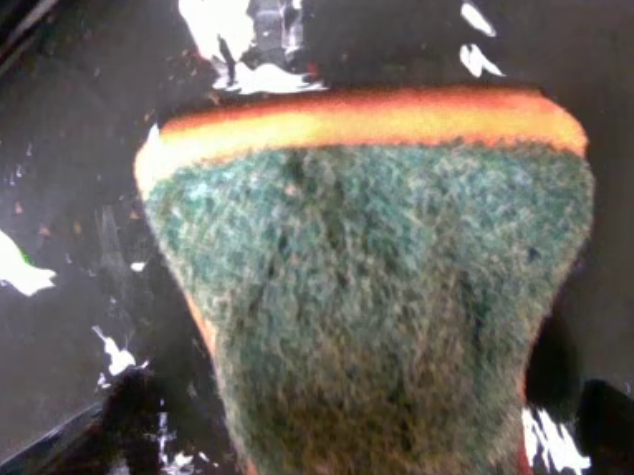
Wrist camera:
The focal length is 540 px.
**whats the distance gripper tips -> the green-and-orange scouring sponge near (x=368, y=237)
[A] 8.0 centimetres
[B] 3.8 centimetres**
B

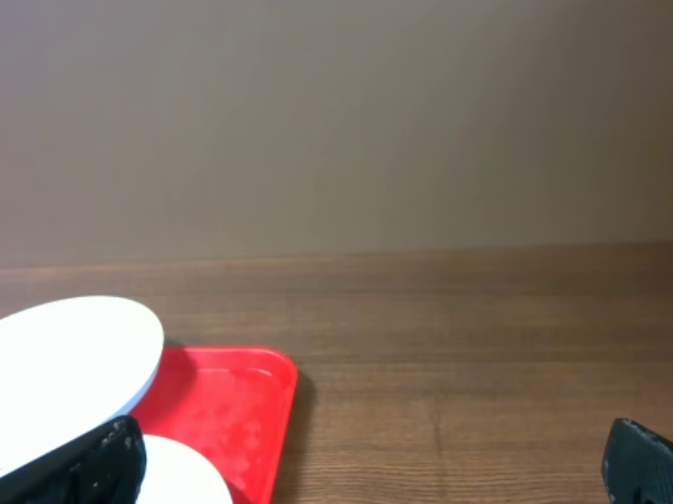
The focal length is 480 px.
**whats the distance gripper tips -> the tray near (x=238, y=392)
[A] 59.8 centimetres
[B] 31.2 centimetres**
B

